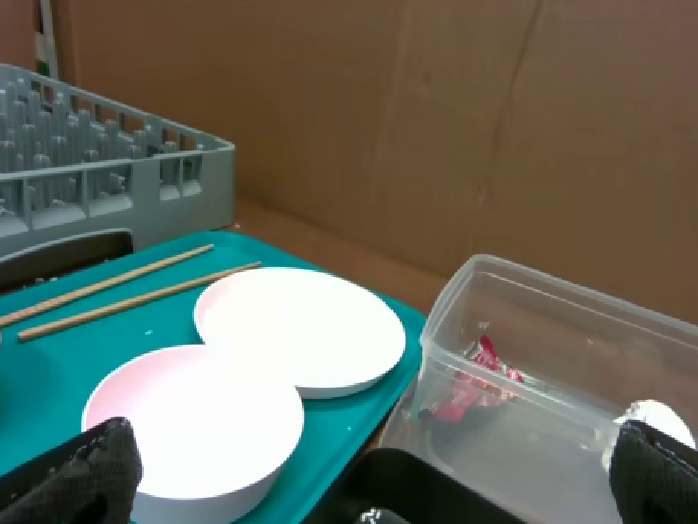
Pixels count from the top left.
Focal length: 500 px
How far must the arm move sideways so the gripper is aligned with the white plate at (294, 320)? [millimeters] No need to be exact. Don't use digits.
Answer: left: seventy-six millimetres
Is the white plate at (294, 320) beyond where the jaws end up after a 500 millimetres advance along their pointing direction? Write 1 for yes and 0 for no.
Answer: 0
